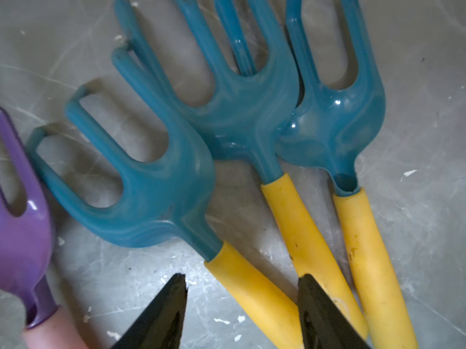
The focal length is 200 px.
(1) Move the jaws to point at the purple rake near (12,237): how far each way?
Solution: 4.7 inches left, then 0.4 inches up
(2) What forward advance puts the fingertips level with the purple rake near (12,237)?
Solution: 0.7 inches
